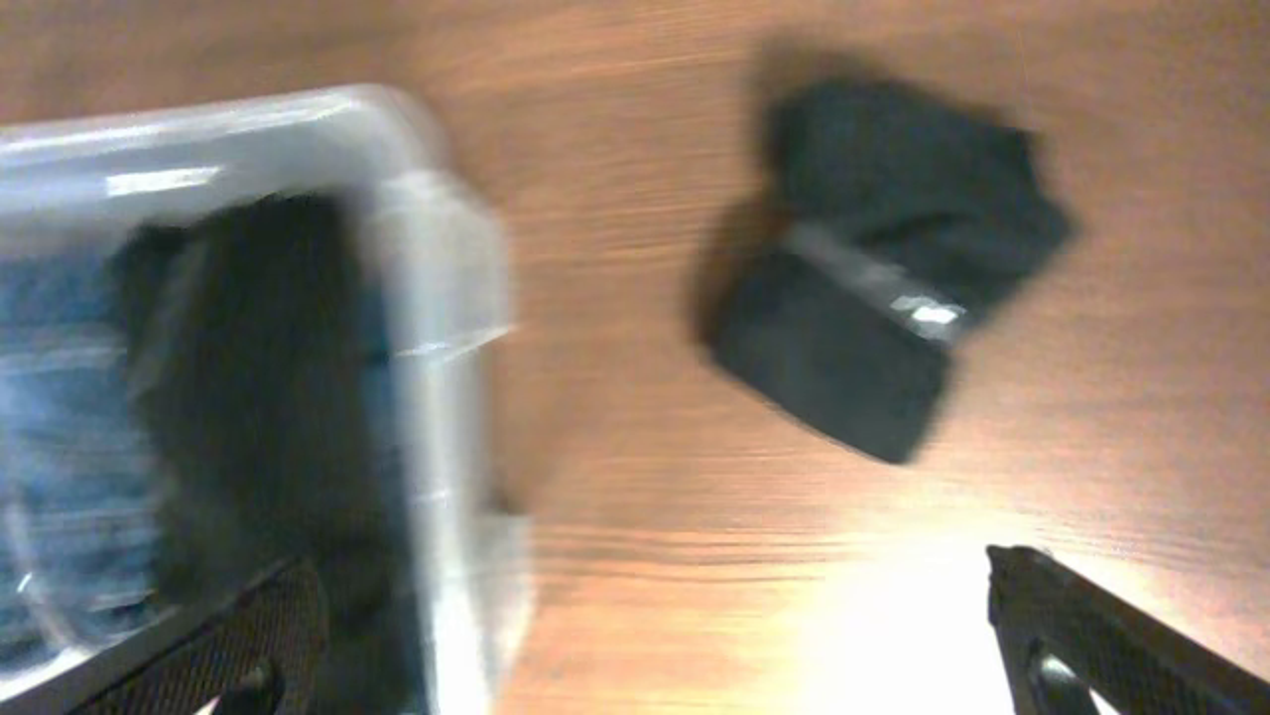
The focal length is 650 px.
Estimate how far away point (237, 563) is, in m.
0.257
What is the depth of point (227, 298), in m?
0.253
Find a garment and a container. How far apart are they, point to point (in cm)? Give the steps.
Garment: pixel (927, 221), depth ≈ 27.3 cm
Container: pixel (100, 175), depth ≈ 25.4 cm
Difference across the image ≈ 33.8 cm
Depth difference = 27.3 − 25.4 = 1.9 cm
Distance = √(difference across the image² + depth difference²) = √(33.8² + 1.9²) = 33.9 cm
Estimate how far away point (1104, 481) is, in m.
0.316
